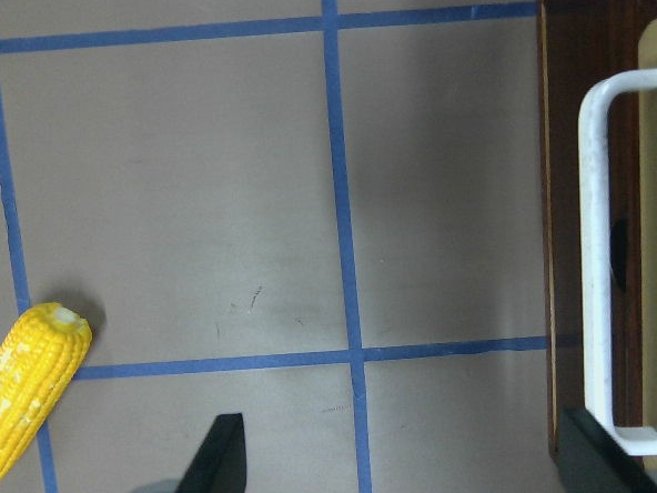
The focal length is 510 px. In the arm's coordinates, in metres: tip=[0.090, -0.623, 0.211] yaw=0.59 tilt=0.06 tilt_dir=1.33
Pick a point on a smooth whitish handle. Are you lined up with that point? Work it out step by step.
Smooth whitish handle: pixel (639, 441)
Spot straight below the gripper: (364, 294)
Gap right in the image ≈ 0.110 m
Gap up in the image ≈ -0.037 m
Image right, in the arm's axes = (cos(yaw), sin(yaw)) = (cos(0.59), sin(0.59)) = (0.831, 0.556)
Image up, in the arm's axes = (-sin(yaw), cos(yaw)) = (-0.556, 0.831)
Move = gap right · image right + gap up · image up = 0.110 · (0.831, 0.556) + (-0.037) · (-0.556, 0.831) = (0.112, 0.030) m
New position = tip + move = (0.090, -0.623) + (0.112, 0.030) = (0.202, -0.593) m
Length of the move = √(0.112² + 0.030²) = 0.116 m
Lined up (within 0.02 m)? 0.116 ≥ 0.02, so no
